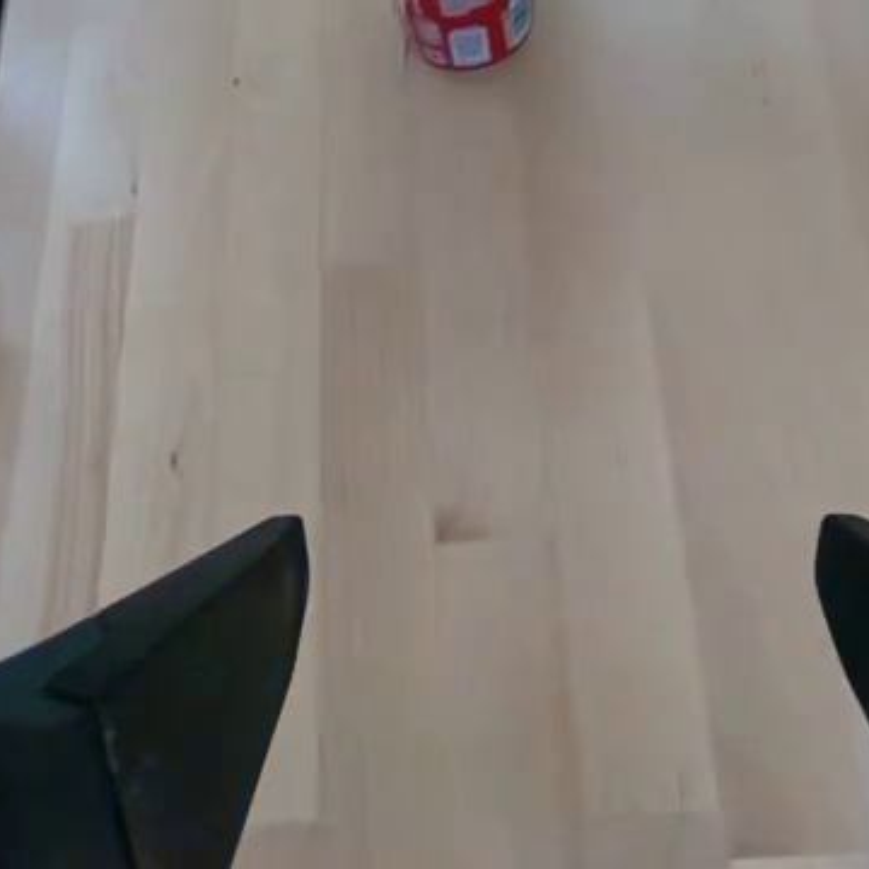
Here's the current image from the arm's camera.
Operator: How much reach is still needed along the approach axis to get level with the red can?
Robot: Still 305mm.
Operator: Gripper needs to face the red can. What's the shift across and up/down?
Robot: 20mm left and 102mm up.
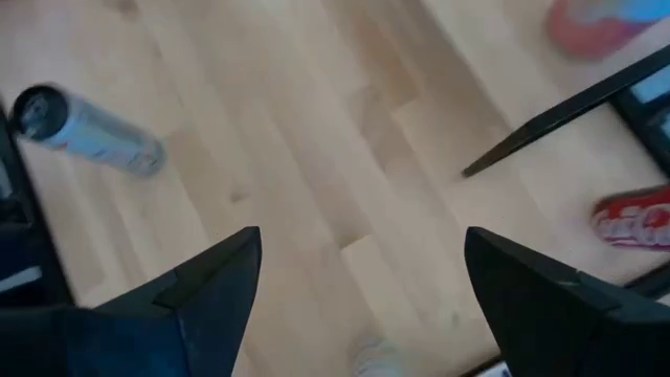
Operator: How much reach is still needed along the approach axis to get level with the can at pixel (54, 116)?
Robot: Still 213mm.
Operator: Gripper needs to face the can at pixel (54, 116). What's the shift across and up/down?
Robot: 263mm left and 10mm up.
